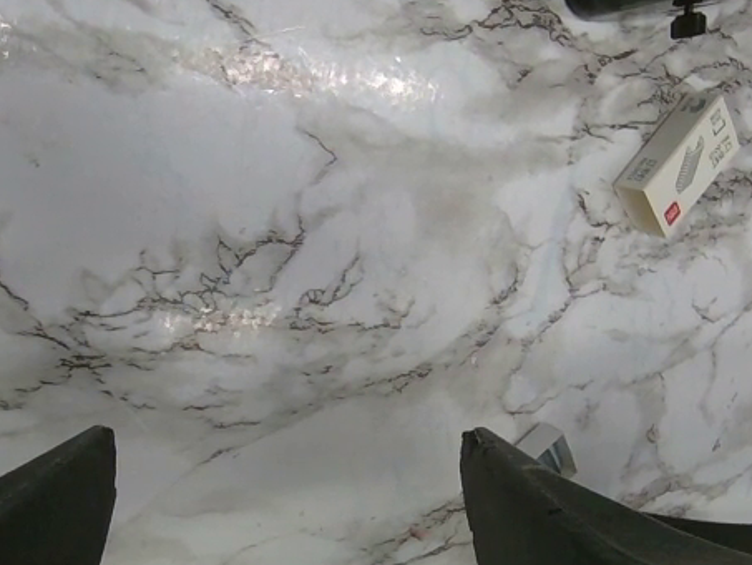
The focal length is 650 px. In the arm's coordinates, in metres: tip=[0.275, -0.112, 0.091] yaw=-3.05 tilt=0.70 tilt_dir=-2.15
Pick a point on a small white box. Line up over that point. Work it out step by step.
Small white box: at (694, 143)
Spot straight below the gripper: (187, 345)
Gap right in the picture ~ 0.217 m
Gap up in the picture ~ 0.061 m
Picture right, in the arm's axes = (cos(yaw), sin(yaw)) = (cos(-3.05), sin(-3.05)) = (-0.996, -0.091)
Picture up, in the arm's axes = (-sin(yaw), cos(yaw)) = (0.091, -0.996)
Move = gap right * picture right + gap up * picture up = 0.217 * (-0.996, -0.091) + 0.061 * (0.091, -0.996) = (-0.211, -0.081) m
Goal = tip + move = (0.275, -0.112) + (-0.211, -0.081) = (0.064, -0.193) m
Distance to move = sqrt((-0.211)**2 + (-0.081)**2) = 0.226 m
Lined up already (within 0.02 m)? 0.226 >= 0.02, so no
